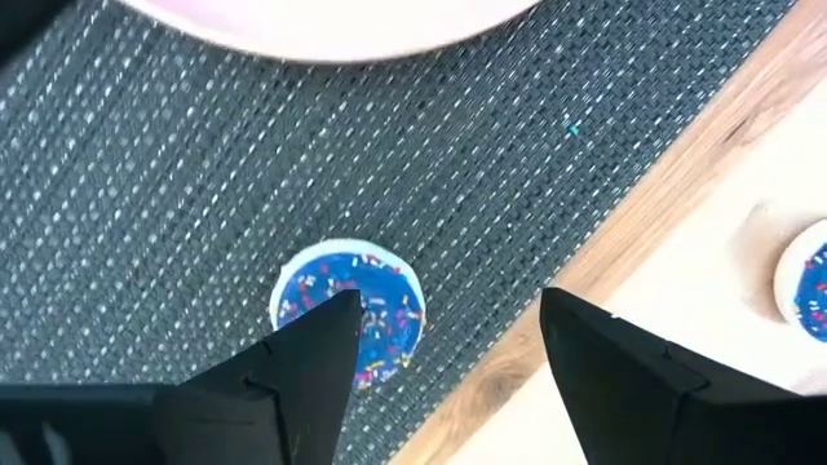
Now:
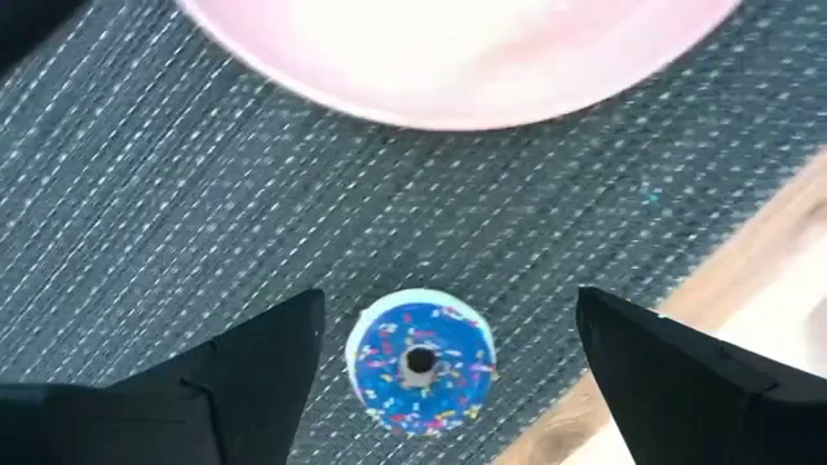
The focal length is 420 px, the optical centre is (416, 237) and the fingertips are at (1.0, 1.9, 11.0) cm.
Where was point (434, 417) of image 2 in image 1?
[365, 369]
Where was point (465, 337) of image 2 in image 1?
[390, 285]
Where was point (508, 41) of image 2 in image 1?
out of view
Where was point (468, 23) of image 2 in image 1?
out of view
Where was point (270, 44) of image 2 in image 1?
out of view
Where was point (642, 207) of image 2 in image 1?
[565, 140]
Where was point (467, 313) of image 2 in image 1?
[390, 260]
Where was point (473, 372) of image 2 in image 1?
[399, 320]
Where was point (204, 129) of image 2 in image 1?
[89, 82]
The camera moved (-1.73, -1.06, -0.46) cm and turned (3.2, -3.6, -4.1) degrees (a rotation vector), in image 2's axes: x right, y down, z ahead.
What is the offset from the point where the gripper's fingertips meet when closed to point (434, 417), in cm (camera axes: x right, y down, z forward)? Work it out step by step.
In image 1: (365, 369)
Lens distortion: small
With the camera's turn undone = (365, 369) rotated by (-3.2, 3.6, 4.1) degrees = (381, 391)
Disparity in x = 381 − 434 = -53 px
Pixels from centre = 381 − 416 = -35 px
Depth = (focal length × move right − pixels from centre × move ahead) ÷ disparity = (420 × (-1.73) − (-35) × (-0.46)) ÷ (-53) = (-726.6 − 16.1) ÷ (-53) = -742.7 ÷ (-53) = 14.0 cm
Right of the camera = (x − centre x) × depth ÷ focal length = (434 − 416) × 14.0 ÷ 420 = 0.6 cm
Down from the camera = (y − centre y) × depth ÷ focal length = (417 − 237) × 14.0 ÷ 420 = 6.0 cm
Offset = (right, down, depth) − fingertips = (0.6, 6.0, 14.0) − (1.0, 1.9, 11.0) = (-0.4, 4.1, 3.0) cm
Would closing now pinch that exact spot? no
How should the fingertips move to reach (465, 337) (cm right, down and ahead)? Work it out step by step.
In image 1: (390, 285)
Lens distortion: small
With the camera's turn undone = (390, 285) rotated by (-3.2, 3.6, 4.1) degrees = (412, 308)
Disparity in x = 412 − 465 = -53 px
Pixels from centre = 412 − 416 = -4 px
Depth = (focal length × move right − pixels from centre × move ahead) ÷ disparity = (420 × (-1.73) − (-4) × (-0.46)) ÷ (-53) = (-726.6 − 1.84) ÷ (-53) = -728.44 ÷ (-53) = 13.7 cm
Right of the camera = (x − centre x) × depth ÷ focal length = (465 − 416) × 13.7 ÷ 420 = 1.6 cm
Down from the camera = (y − centre y) × depth ÷ focal length = (337 − 237) × 13.7 ÷ 420 = 3.3 cm
Offset = (right, down, depth) − fingertips = (1.6, 3.3, 13.7) − (1.0, 1.9, 11.0) = (0.6, 1.4, 2.7) cm
Would closing now pinch that exact spot? no
